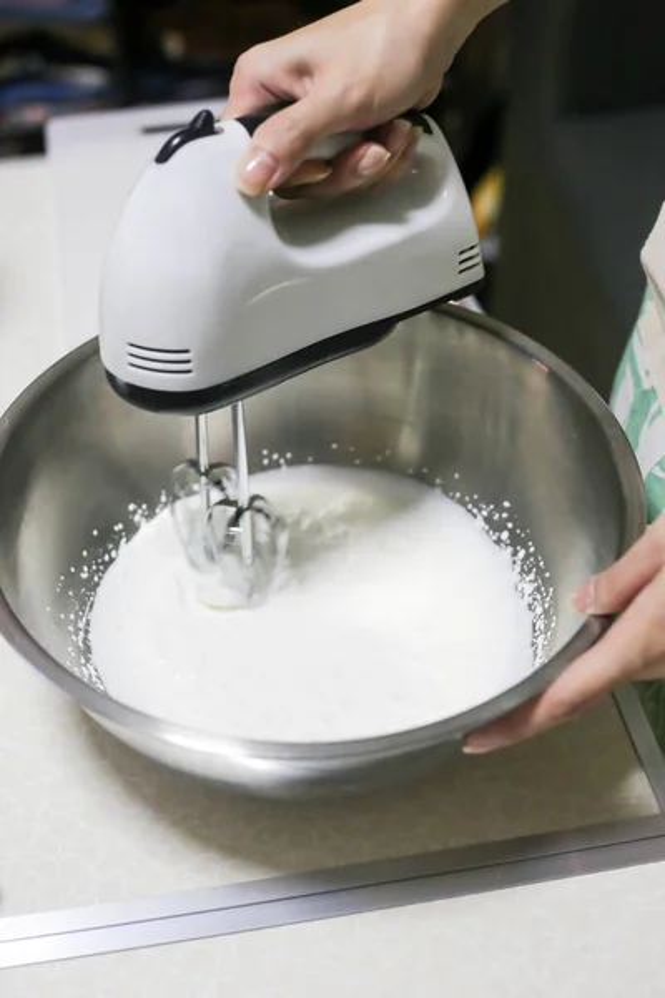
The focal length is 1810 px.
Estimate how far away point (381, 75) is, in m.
0.86
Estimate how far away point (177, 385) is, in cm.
78.4
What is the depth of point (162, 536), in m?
0.96
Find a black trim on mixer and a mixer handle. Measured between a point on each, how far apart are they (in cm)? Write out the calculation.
Black trim on mixer: pixel (270, 371), depth ≈ 81.8 cm
Mixer handle: pixel (330, 140), depth ≈ 83.0 cm
Difference across the image ≈ 11.0 cm
Depth difference = 83.0 - 81.8 = 1.2 cm
Total distance = sqrt(difference across the image^2 + depth difference^2) = sqrt(11.0^2 + 1.2^2) = 11.1 cm
